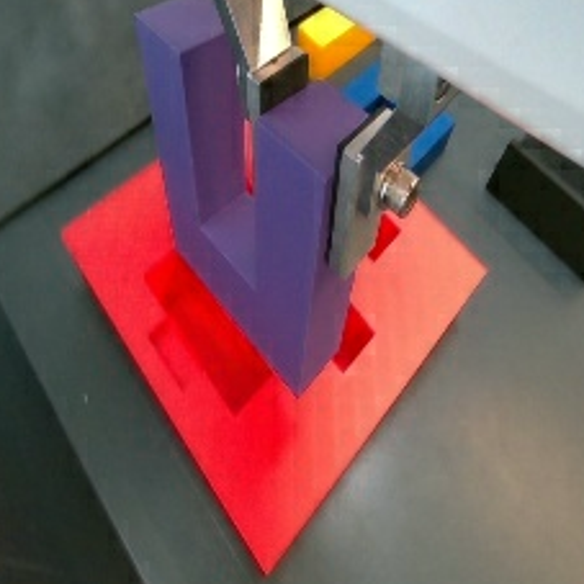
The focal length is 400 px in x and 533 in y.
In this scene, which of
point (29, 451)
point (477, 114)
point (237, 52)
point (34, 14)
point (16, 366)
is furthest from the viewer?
point (477, 114)

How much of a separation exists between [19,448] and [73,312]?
4.38 inches

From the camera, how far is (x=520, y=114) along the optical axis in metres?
0.068

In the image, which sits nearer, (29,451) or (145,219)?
(29,451)

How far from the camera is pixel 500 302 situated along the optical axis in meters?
0.366

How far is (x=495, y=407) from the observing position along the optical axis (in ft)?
1.067

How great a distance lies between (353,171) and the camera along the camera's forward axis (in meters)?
0.108

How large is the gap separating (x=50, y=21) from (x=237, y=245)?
11.84 inches

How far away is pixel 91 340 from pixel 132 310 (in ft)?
0.235

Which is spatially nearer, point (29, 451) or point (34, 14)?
point (29, 451)

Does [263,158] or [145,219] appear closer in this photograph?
[263,158]

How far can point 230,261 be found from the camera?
18.2 centimetres

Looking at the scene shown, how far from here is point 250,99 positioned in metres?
0.125

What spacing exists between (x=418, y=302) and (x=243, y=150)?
0.547 feet

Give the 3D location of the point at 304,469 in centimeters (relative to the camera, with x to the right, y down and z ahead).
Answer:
(0.8, 8.1, 24.3)

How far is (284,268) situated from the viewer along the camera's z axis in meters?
0.149

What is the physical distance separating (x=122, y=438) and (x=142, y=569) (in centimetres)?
7.0

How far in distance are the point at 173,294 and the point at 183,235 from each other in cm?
12.8

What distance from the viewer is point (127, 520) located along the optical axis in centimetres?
27.1

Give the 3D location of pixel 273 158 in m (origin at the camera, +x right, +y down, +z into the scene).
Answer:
(-0.006, -0.031, 0.126)

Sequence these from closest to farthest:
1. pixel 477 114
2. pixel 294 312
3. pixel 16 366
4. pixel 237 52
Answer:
pixel 237 52 → pixel 294 312 → pixel 16 366 → pixel 477 114

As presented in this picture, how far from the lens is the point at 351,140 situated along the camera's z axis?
0.368 feet

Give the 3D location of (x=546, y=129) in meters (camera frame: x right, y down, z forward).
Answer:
(0.042, -0.020, 0.066)
